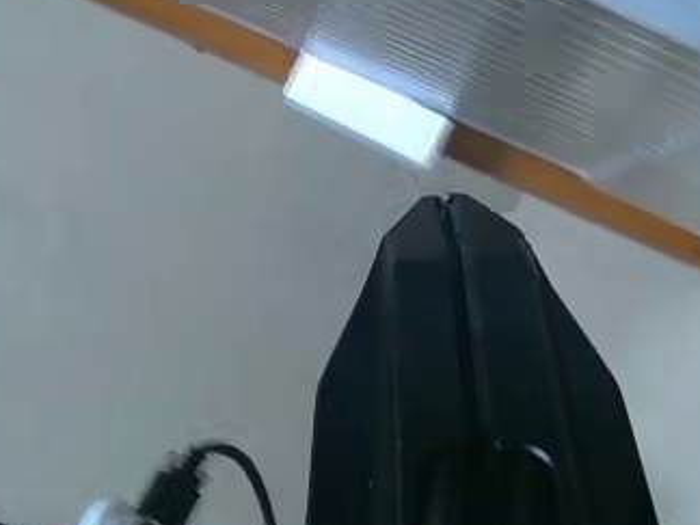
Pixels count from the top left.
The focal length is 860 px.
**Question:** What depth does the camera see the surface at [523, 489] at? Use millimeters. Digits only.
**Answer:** 69

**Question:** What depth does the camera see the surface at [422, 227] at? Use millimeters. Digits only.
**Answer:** 92

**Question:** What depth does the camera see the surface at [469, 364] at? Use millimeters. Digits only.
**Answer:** 73

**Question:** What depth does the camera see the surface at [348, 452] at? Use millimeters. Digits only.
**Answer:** 71

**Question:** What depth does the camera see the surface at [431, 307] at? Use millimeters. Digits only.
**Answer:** 78

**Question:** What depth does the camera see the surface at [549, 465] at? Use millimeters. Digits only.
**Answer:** 68

